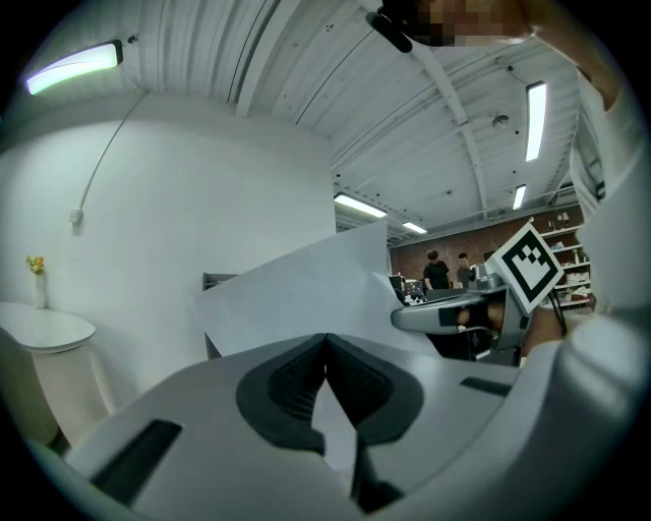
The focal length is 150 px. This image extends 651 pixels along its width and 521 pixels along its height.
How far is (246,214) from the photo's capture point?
92.9cm

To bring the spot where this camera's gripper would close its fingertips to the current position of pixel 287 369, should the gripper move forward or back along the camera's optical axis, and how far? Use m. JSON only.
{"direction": "back", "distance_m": 0.047}

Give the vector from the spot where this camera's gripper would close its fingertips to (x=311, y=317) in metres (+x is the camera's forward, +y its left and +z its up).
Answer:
(0.037, 0.022, -0.005)

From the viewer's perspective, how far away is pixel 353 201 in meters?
2.188

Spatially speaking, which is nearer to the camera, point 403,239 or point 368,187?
point 368,187

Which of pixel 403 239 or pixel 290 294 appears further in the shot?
pixel 403 239

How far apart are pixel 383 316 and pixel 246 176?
3.953 ft

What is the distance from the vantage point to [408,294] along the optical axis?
2.682 meters

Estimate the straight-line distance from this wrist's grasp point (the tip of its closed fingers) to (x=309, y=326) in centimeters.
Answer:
4.5

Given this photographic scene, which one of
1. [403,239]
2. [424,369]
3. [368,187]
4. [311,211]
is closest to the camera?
[424,369]

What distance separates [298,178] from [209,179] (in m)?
0.692

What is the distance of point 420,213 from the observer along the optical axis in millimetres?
3475

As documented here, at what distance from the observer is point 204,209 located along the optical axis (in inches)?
30.50

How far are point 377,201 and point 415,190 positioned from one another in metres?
0.787

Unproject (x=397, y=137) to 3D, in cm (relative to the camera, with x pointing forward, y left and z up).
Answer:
(145.5, -85.2, 146.1)

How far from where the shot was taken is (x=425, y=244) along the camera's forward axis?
471.8cm

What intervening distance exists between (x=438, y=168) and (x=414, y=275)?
12.570 feet

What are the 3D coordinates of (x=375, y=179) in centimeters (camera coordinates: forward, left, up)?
(228.8, -81.7, 131.6)

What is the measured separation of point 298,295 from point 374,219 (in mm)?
4020

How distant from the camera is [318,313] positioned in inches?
5.87

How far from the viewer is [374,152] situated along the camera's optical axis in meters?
1.715

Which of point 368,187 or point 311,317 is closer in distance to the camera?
point 311,317

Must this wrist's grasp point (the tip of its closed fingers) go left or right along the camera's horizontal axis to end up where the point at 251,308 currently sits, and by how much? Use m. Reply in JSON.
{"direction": "left", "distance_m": 0.079}

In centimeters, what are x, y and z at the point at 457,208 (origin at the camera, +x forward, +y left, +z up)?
(304.3, -327.9, 129.1)

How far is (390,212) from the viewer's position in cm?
343.2

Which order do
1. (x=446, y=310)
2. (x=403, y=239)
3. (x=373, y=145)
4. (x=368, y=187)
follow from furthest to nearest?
(x=403, y=239) → (x=368, y=187) → (x=373, y=145) → (x=446, y=310)

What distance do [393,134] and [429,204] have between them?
2243 mm
